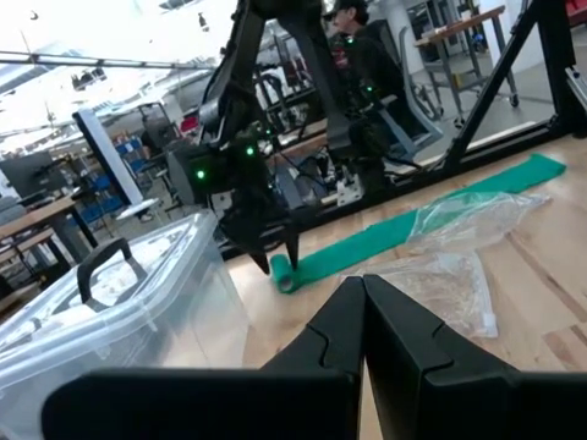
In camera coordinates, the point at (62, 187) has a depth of 422.1 centimetres.
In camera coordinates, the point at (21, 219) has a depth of 182.0 centimetres.
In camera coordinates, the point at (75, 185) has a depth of 431.7 centimetres.
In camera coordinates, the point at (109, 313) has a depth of 30.0 centimetres.
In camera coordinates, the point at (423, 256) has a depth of 50.1 centimetres.
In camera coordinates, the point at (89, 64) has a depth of 451.6 centimetres.
